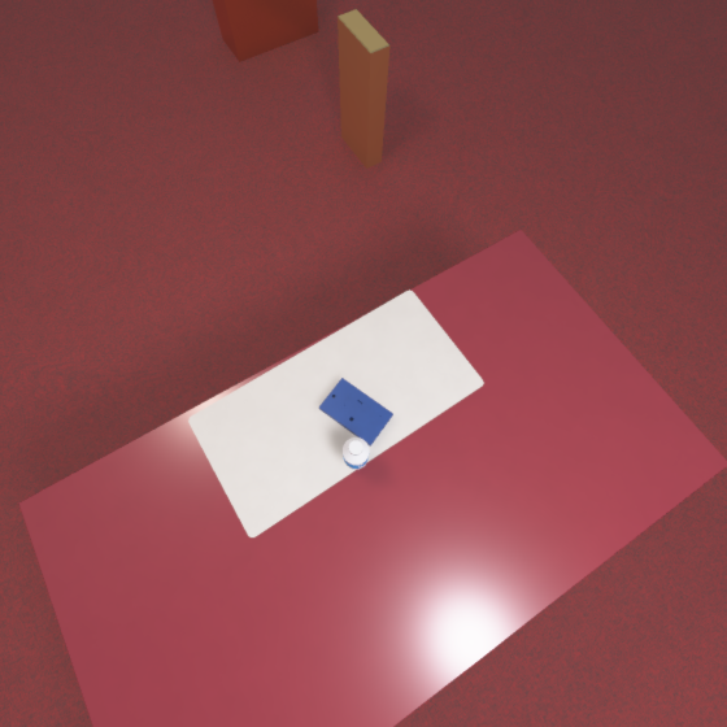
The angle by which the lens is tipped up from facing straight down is 21 deg.
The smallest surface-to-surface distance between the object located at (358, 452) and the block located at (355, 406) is 11 mm.
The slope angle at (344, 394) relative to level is 0 deg.
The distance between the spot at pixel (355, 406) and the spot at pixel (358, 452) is 168 mm.
